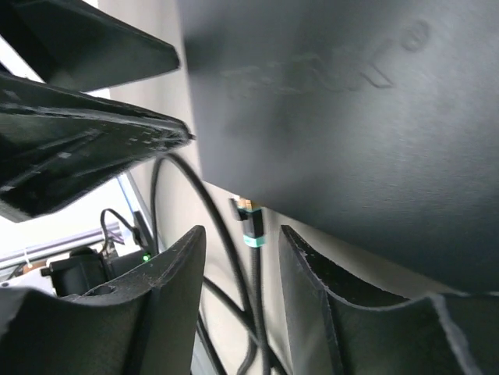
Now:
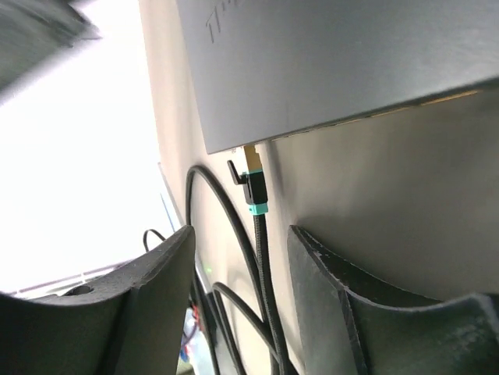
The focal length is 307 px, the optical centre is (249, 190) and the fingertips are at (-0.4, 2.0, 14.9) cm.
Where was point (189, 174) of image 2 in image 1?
[158, 160]
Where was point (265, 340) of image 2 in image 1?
[247, 326]
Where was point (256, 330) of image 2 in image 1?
[235, 316]
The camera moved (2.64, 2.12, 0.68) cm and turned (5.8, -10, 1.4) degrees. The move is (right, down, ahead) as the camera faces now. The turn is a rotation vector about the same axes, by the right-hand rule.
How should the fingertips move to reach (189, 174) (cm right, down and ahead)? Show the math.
Same point in image 1: (158, 160)
Lens distortion: small
Corrected for the turn = (158, 160) rotated by (-5.8, 10, -1.4) degrees = (214, 193)
Parallax in x = 214 - 189 = 25 px
Pixels from centre = 214 - 249 = -35 px
Depth = (focal length * move right - pixels from centre * move ahead) / parallax = (307 * 2.64 - (-35) * 0.68) / 25 = (810.48 - (-23.8)) / 25 = 834.28 / 25 = 33.4 cm
Right of the camera = (x - centre x) * depth / focal length = (189 - 249) * 33.4 / 307 = -6.5 cm
Down from the camera = (y - centre y) * depth / focal length = (174 - 190) * 33.4 / 307 = -1.7 cm
Offset = (right, down, depth) - fingertips = (-6.5, -1.7, 33.4) - (-0.4, 2.0, 14.9) = (-6.1, -3.7, 18.5) cm
Is that point where the fingertips would close? no
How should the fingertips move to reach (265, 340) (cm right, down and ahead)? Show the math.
Same point in image 1: (247, 326)
Lens distortion: small
Corrected for the turn = (247, 326) rotated by (-5.8, 10, -1.4) degrees = (306, 367)
Parallax in x = 306 - 265 = 41 px
Pixels from centre = 306 - 249 = 57 px
Depth = (focal length * move right - pixels from centre * move ahead) / parallax = (307 * 2.64 - 57 * 0.68) / 41 = (810.48 - 38.76) / 41 = 771.72 / 41 = 18.8 cm
Right of the camera = (x - centre x) * depth / focal length = (265 - 249) * 18.8 / 307 = 1.0 cm
Down from the camera = (y - centre y) * depth / focal length = (340 - 190) * 18.8 / 307 = 9.2 cm
Offset = (right, down, depth) - fingertips = (1.0, 9.2, 18.8) - (-0.4, 2.0, 14.9) = (1.4, 7.2, 3.9) cm
Is that point where the fingertips would close? no
